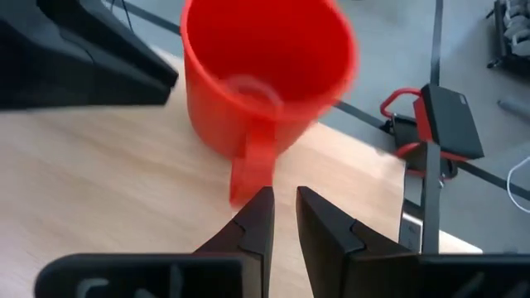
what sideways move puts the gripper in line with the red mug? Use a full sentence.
The lateral offset of the red mug from the gripper fingertips is 0.5 cm left.
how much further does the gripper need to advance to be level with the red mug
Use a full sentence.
The forward distance from the fingertips along the tool axis to the red mug is 10.2 cm.
